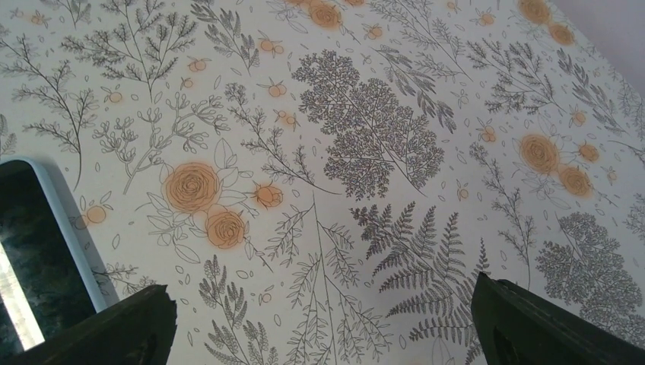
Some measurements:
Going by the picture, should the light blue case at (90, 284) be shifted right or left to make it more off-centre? left
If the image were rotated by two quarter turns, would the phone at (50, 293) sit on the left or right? right
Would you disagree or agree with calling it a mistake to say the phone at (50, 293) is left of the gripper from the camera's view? disagree
